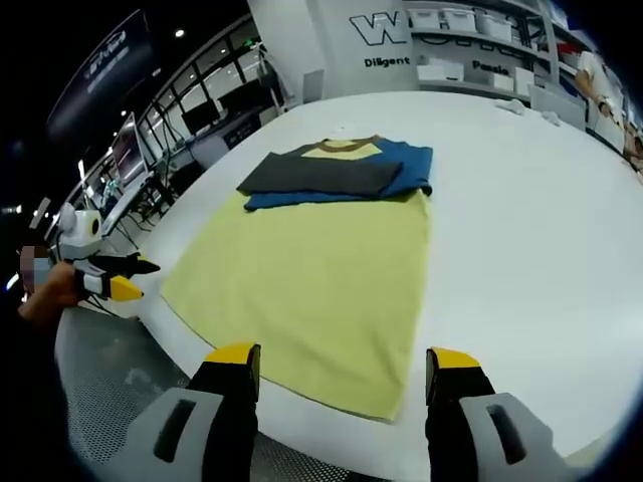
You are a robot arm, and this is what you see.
What distance separates the surface at (253, 355) from the camera? Around 8.7 cm.
Can you tell if the surface at (495, 284) is closer to the camera than the surface at (510, 215)? yes
Say the depth of the surface at (302, 280). Maybe 20.7 cm.
which one is more distant the surface at (232, 124) or the surface at (495, 357) That would be the surface at (232, 124).
Given 22 cm, is the surface at (404, 423) nearer the camera than that? yes
Give an estimate of the distance between the surface at (253, 355) and the surface at (404, 423). It's about 11.2 cm.
If I drew a straight line from the surface at (232, 124) to the surface at (302, 280), how long would it be? Roughly 234.1 cm.
